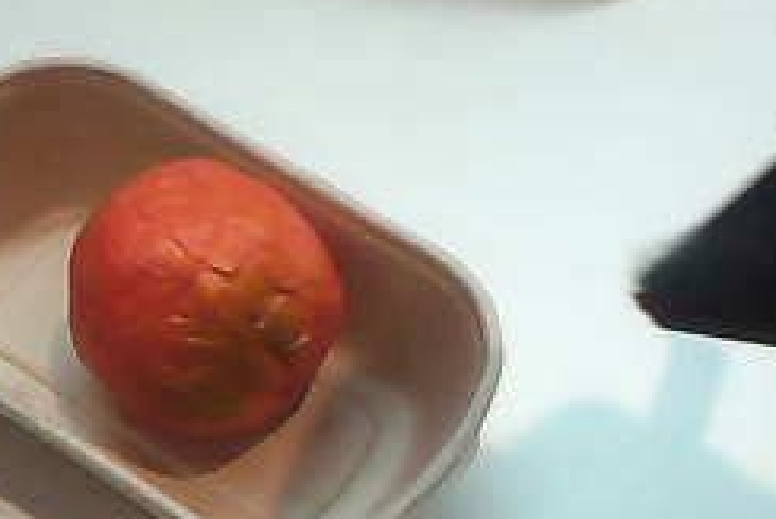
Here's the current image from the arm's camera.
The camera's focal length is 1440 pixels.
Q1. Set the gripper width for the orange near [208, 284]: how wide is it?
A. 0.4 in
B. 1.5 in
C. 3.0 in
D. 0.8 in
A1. C

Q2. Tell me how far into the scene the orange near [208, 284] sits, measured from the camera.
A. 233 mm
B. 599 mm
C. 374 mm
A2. C

